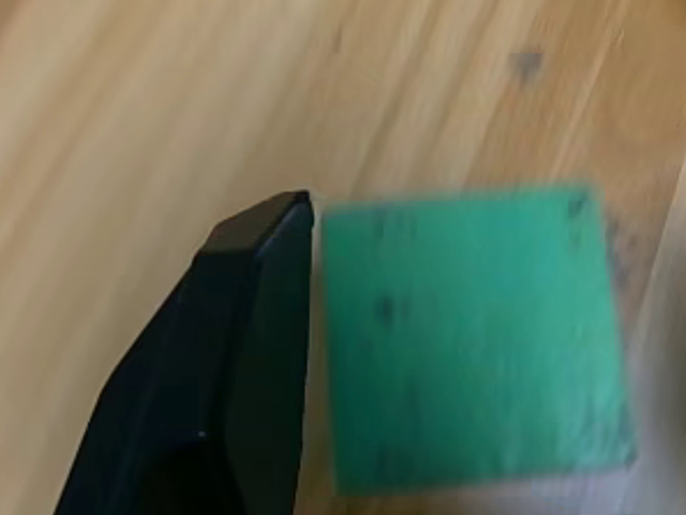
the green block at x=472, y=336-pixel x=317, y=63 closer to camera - The green block at x=472, y=336
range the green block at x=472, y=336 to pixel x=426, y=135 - 63 mm
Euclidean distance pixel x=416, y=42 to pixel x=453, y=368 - 83 mm
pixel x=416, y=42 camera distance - 182 mm
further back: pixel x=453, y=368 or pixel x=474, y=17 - Pixel x=474, y=17
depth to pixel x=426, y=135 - 176 mm
